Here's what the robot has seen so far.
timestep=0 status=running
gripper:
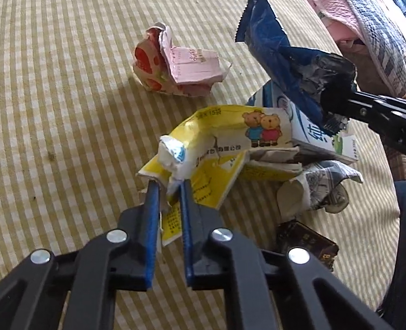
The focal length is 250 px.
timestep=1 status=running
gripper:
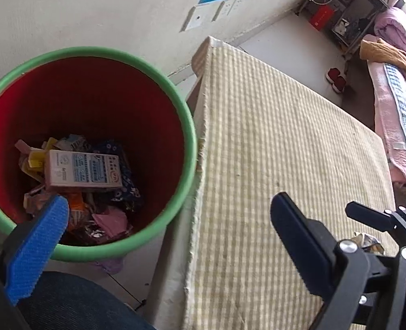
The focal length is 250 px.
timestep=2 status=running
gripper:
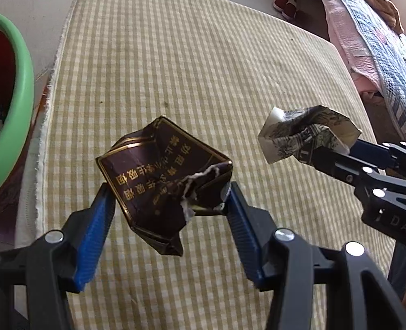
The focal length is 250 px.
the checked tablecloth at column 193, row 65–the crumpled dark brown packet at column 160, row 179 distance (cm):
21.1
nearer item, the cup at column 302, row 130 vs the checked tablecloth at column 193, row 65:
cup
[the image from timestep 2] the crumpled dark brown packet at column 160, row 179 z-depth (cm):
10.9
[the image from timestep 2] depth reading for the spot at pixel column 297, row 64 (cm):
37.9
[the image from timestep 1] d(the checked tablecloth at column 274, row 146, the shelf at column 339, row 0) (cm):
245.7
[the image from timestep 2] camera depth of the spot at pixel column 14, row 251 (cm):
6.7
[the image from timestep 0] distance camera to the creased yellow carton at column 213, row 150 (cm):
15.0
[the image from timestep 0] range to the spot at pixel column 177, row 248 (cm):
16.1
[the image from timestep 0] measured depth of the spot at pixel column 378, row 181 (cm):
28.6
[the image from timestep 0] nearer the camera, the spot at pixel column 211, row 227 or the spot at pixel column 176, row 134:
spot at pixel column 211, row 227
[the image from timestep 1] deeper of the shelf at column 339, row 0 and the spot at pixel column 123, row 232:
shelf at column 339, row 0
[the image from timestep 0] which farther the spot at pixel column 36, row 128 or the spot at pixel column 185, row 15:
spot at pixel column 185, row 15
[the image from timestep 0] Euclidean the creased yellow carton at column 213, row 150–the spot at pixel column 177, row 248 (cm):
6.9
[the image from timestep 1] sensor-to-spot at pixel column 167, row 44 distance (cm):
62.1
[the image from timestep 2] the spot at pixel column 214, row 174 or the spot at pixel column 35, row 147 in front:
spot at pixel column 214, row 174
